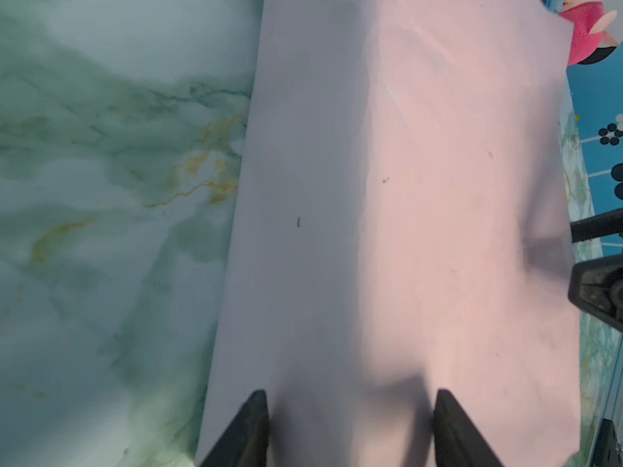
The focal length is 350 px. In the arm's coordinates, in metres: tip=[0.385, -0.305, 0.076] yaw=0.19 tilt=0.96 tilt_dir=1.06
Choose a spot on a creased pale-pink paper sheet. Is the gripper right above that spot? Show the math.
Creased pale-pink paper sheet: at (447, 169)
Going straight down, the gripper lands at: (346, 409)
Error right in the picture ≈ 0.021 m
Error up in the picture ≈ 0.063 m
Picture right, in the arm's axes = (cos(yaw), sin(yaw)) = (cos(0.19), sin(0.19)) = (0.982, 0.189)
Picture up, in the arm's axes = (-sin(yaw), cos(yaw)) = (-0.189, 0.982)
Move = error right × picture right + error up × picture up = 0.021 × (0.982, 0.189) + 0.063 × (-0.189, 0.982) = (0.009, 0.066) m
Target = tip + move = (0.385, -0.305) + (0.009, 0.066) = (0.394, -0.239) m
Distance to move = √(0.009² + 0.066²) = 0.067 m
Lined up (within 0.02 m)? 0.067 ≥ 0.02, so no
